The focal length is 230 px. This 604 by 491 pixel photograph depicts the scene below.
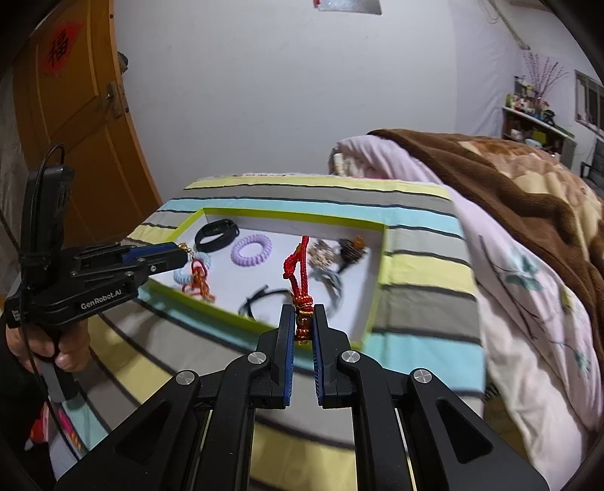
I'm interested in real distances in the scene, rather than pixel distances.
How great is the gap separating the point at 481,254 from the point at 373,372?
1.189 feet

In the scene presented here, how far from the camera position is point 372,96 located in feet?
3.668

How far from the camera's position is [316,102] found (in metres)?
1.111

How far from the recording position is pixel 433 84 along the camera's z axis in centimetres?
106.2

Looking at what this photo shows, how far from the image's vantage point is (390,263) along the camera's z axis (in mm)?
244

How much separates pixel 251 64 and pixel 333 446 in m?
1.415

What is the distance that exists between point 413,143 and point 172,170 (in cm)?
130.1

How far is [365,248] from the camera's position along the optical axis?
0.879 ft

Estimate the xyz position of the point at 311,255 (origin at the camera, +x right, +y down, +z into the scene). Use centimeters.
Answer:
(1.3, 0.2, 27.1)

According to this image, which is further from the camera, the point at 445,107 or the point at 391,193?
the point at 445,107

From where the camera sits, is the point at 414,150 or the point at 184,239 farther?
the point at 414,150

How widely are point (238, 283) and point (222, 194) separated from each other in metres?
0.263

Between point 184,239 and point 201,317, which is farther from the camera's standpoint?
point 184,239

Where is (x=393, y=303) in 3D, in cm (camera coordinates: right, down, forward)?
(8.8, 4.7, 20.4)

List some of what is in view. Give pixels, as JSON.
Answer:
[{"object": "red knotted cord charm", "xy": [298, 270]}, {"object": "orange door", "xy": [75, 125]}]

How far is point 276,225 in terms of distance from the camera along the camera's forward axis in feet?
1.017

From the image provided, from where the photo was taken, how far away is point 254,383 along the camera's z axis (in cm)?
7.0

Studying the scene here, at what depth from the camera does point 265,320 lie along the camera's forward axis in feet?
0.696
